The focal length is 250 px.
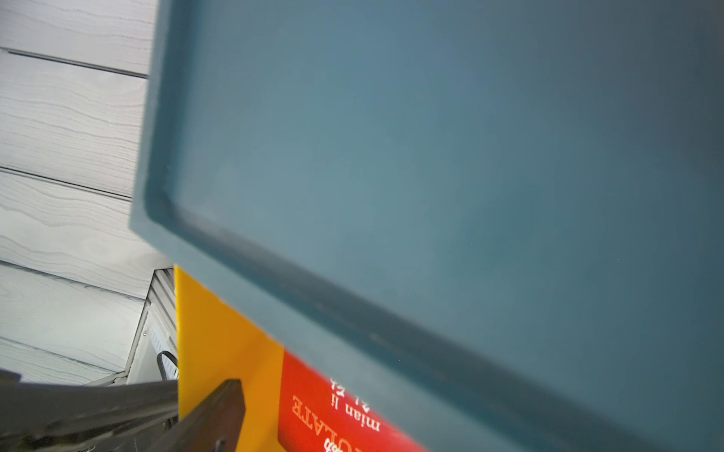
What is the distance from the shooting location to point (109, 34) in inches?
12.72

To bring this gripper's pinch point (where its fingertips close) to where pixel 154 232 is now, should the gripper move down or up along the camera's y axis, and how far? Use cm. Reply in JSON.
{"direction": "up", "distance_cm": 5.2}

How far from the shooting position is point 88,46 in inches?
12.40

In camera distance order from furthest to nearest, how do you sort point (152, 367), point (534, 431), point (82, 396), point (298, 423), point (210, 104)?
point (152, 367) → point (298, 423) → point (82, 396) → point (210, 104) → point (534, 431)

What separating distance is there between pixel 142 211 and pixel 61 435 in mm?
82

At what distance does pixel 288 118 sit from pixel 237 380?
0.284 ft

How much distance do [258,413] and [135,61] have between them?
1.528ft

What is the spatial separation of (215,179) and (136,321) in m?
0.641

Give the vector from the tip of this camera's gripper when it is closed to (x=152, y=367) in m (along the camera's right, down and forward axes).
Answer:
(-0.363, 0.158, 0.351)

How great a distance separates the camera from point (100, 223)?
0.405 m

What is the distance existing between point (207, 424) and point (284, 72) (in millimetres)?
87

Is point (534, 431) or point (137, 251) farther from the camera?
point (137, 251)

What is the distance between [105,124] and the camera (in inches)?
14.02

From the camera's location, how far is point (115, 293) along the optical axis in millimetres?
467

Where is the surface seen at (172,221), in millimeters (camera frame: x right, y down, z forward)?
(-44, -4, 60)

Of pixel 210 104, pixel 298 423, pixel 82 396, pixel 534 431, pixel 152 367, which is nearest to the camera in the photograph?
pixel 534 431

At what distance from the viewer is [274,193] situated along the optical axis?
0.048 metres

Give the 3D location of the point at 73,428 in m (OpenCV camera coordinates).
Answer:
(-0.086, 0.053, 0.076)

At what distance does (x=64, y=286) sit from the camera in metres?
0.412

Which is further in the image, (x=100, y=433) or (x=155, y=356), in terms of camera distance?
(x=155, y=356)

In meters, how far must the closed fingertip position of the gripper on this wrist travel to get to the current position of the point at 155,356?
0.526

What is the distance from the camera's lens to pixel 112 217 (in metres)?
0.412

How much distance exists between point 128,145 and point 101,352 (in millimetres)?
386

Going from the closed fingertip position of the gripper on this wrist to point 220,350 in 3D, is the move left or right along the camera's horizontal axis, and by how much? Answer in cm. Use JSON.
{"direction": "left", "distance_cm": 4.6}

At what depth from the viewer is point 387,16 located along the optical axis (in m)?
0.038

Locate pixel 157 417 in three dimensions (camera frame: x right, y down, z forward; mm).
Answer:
(-80, 66, 101)
